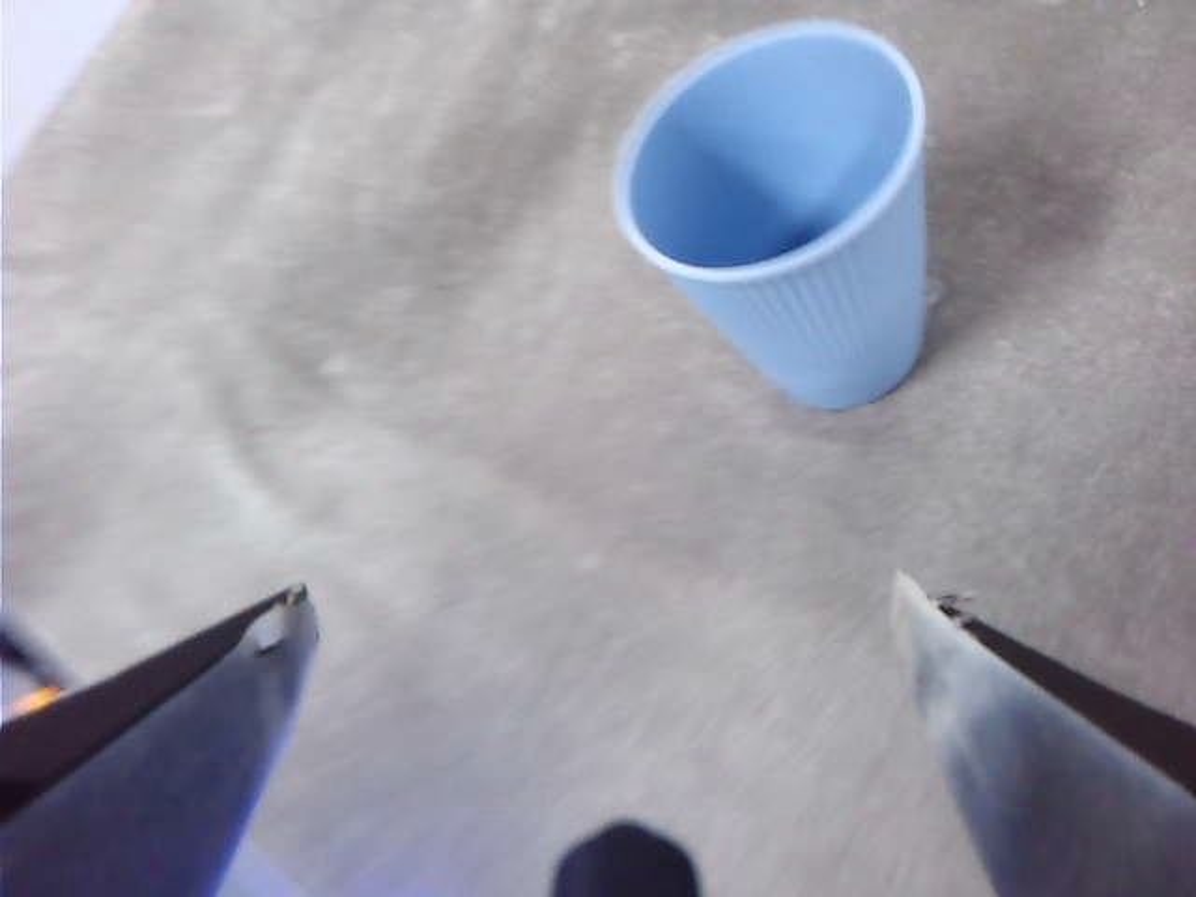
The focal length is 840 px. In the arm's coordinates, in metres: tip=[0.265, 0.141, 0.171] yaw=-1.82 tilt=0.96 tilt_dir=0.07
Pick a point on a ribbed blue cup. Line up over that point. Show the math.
Ribbed blue cup: at (770, 176)
Spot straight below the gripper: (826, 796)
Offset right in the picture ≈ 0.016 m (measured parallel to the ground, though from here the point appears left of the landing spot)
Offset up in the picture ≈ 0.181 m
Picture right, in the arm's axes = (cos(yaw), sin(yaw)) = (cos(-1.82), sin(-1.82)) = (-0.247, -0.969)
Picture up, in the arm's axes = (-sin(yaw), cos(yaw)) = (0.969, -0.247)
Move = offset right × picture right + offset up × picture up = 0.016 × (-0.247, -0.969) + 0.181 × (0.969, -0.247) = (0.171, -0.060) m
New position = tip + move = (0.265, 0.141) + (0.171, -0.060) = (0.436, 0.081) m
Length of the move = √(0.171² + (-0.060)²) = 0.181 m
Lined up already (within 0.02 m)? 0.181 ≥ 0.02, so no
